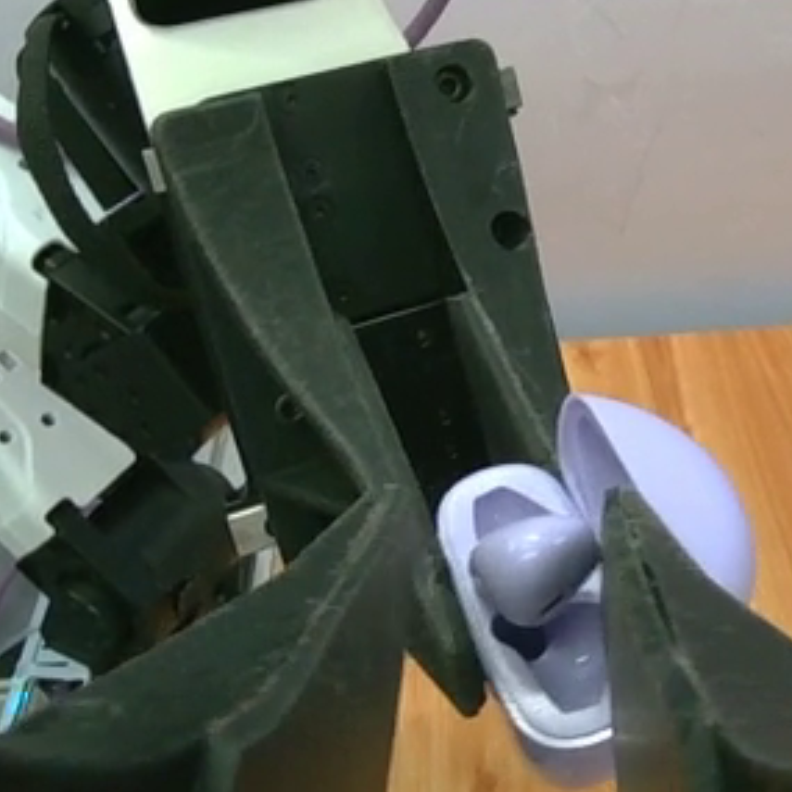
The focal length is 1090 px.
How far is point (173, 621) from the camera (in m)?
0.470
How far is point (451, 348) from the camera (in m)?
0.233
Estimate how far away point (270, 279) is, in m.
0.198
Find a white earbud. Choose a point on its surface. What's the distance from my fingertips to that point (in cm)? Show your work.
Where the fingertips would meet: pixel (506, 516), depth ≈ 14.9 cm
White earbud: pixel (526, 568), depth ≈ 15.1 cm
Ahead = object depth - fingertip depth = 15.1 - 14.9 = 0.2 cm
Right of the fingertips ≈ 0.3 cm
Down from the fingertips ≈ 0.8 cm
Straight-line distance = √(ahead² + right² + down²) = √(0.2² + 0.3² + 0.8²) = 0.9 cm
